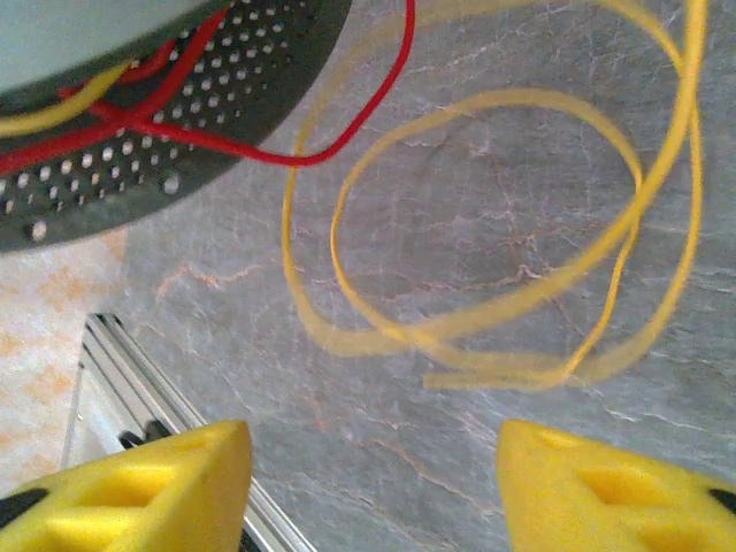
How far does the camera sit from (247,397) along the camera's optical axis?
367mm

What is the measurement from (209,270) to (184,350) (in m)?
0.089

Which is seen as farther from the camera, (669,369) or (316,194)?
(316,194)

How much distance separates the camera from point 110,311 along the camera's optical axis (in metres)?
0.612

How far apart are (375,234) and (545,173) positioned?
0.107m

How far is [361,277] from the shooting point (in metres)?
0.289

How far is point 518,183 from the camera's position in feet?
0.732

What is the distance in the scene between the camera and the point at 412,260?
0.263 meters

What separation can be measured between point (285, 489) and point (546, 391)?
0.725 ft

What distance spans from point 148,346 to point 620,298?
1.493 ft

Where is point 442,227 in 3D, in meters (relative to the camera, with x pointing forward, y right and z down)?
(0.251, 0.039, -0.025)

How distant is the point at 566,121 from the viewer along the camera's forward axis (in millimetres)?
208

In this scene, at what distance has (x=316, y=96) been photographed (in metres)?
0.314

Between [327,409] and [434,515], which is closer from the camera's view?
[434,515]

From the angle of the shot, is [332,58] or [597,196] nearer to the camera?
[597,196]

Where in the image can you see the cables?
[495, 370]

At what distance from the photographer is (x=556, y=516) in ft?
0.220

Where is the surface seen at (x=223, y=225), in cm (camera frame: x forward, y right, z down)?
(38.9, -12.9, -4.0)
